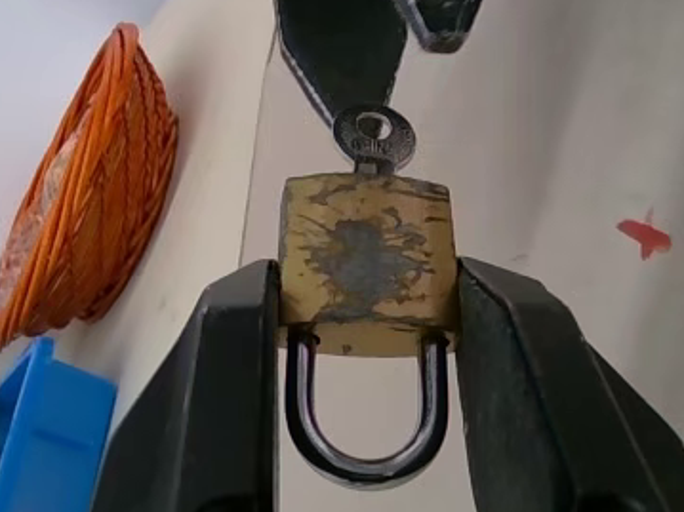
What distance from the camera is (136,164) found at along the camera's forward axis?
0.485m

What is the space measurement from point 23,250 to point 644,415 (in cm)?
56.1

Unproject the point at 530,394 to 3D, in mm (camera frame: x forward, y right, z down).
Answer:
(69, 17, 13)

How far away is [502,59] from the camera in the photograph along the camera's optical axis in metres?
0.234

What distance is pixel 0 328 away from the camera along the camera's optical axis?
489mm

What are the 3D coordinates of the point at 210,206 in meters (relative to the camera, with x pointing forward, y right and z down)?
(0.428, -0.076, -0.029)

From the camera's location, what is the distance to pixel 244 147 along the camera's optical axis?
417 millimetres

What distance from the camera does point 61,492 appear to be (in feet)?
1.331

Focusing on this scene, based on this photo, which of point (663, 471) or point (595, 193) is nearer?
point (663, 471)

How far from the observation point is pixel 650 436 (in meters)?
0.067

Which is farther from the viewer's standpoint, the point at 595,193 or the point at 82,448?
the point at 82,448

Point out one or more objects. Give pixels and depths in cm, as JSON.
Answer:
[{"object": "key", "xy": [374, 139], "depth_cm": 11.1}, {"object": "brass padlock", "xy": [366, 265], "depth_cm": 9.5}]

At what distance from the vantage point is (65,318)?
0.512m

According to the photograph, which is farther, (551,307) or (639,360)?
(639,360)

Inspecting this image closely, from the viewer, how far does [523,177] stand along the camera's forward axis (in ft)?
0.675

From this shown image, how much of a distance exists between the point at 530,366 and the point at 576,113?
0.461 feet

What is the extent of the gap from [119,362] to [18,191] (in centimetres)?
30.2

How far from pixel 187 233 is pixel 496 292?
0.376 meters
